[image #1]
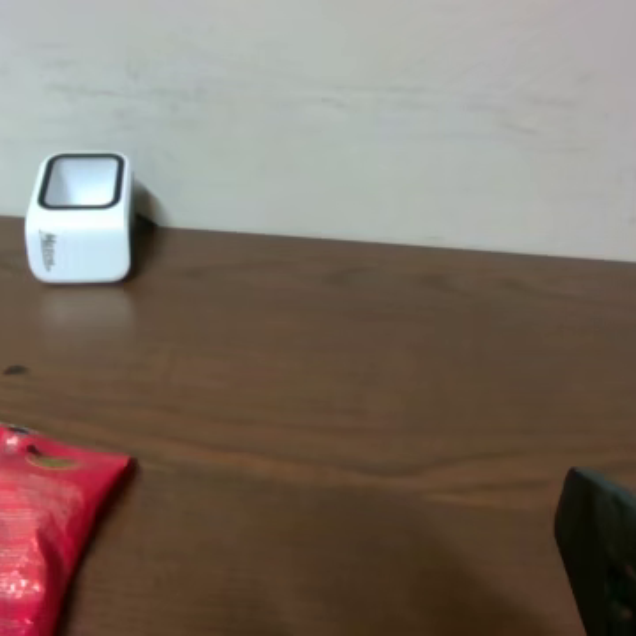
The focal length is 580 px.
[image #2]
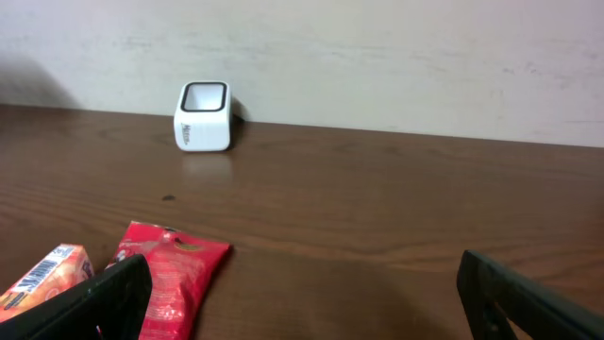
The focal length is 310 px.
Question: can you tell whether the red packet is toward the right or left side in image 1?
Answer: Left.

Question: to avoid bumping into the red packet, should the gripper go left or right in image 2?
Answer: Right.

